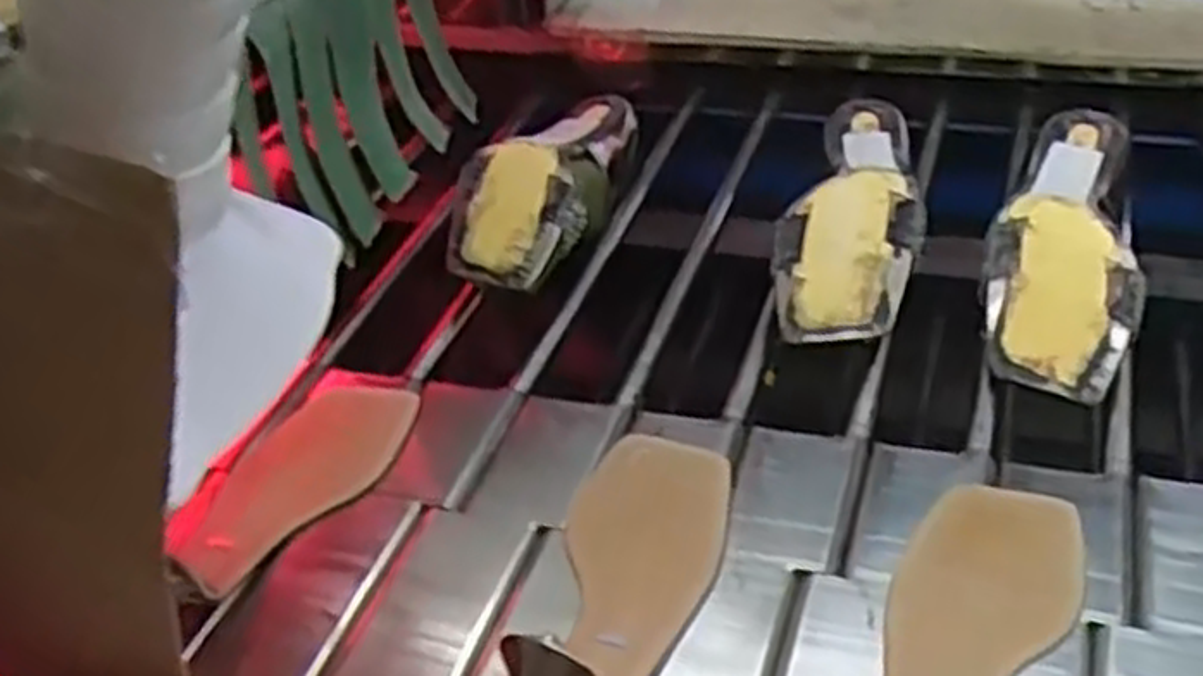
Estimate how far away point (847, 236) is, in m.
0.730
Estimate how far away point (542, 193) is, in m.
0.780
